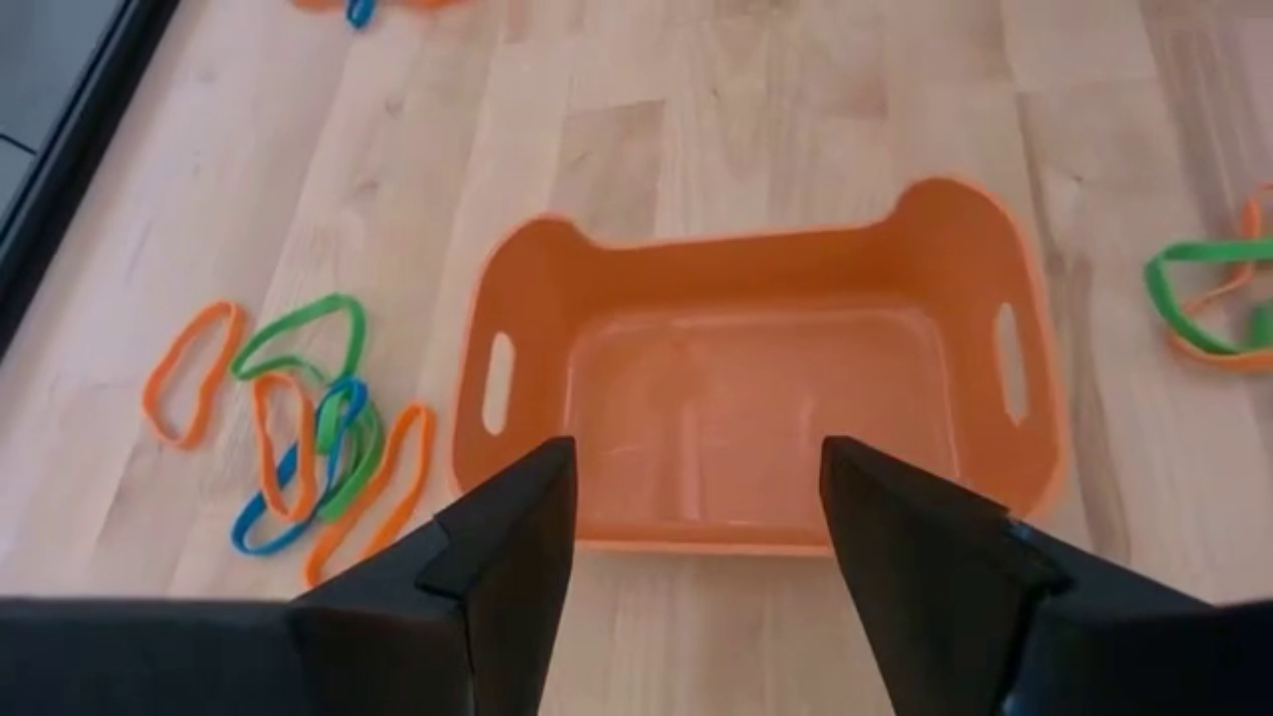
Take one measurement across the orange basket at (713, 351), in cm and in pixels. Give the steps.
Real size: about 15.5 cm
Edges: (458, 407), (1050, 349)
Apparent size = sqrt((1050 - 458)^2 + (407 - 349)^2) = 595 px
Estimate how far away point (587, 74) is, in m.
0.31
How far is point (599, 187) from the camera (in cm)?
27.9
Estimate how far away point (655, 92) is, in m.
0.29
